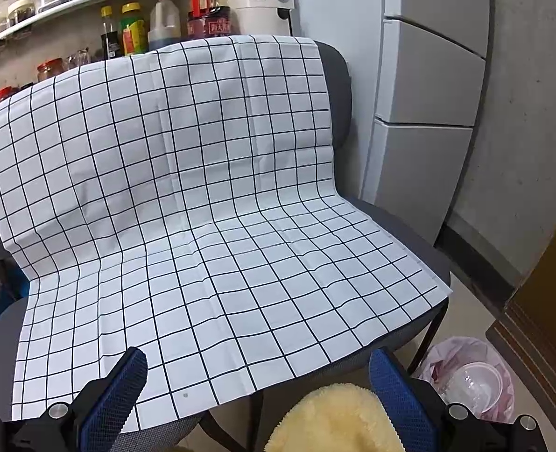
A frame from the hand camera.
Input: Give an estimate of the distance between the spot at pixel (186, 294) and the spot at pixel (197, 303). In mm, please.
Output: Around 26 mm
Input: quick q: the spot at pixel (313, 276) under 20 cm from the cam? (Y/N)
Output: N
